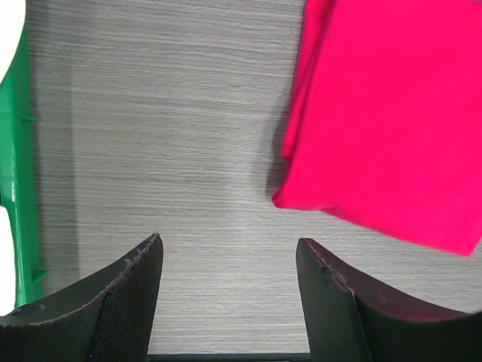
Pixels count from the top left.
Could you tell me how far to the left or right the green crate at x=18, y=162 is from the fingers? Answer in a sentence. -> I need to move sideways to line up with the green crate at x=18, y=162, and the move is 14.6 cm to the left.
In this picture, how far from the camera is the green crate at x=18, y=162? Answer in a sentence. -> The green crate at x=18, y=162 is at a depth of 23.8 cm.
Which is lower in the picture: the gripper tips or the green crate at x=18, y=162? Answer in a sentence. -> In the picture, the gripper tips appear lower than the green crate at x=18, y=162.
